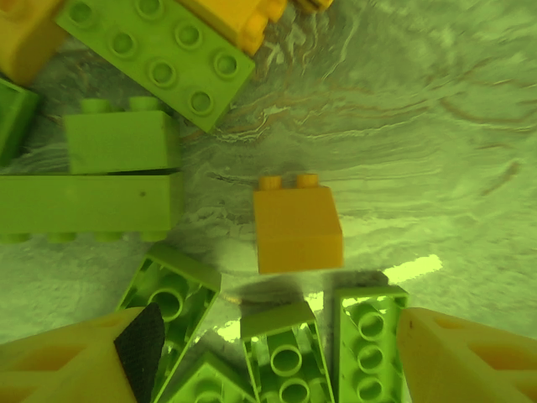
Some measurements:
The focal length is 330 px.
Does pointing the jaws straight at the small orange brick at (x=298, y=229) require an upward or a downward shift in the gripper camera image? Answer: Up
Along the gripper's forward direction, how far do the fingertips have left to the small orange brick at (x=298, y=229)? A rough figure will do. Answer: 36 millimetres
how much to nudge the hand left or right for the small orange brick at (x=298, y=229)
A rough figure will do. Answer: 8 millimetres right
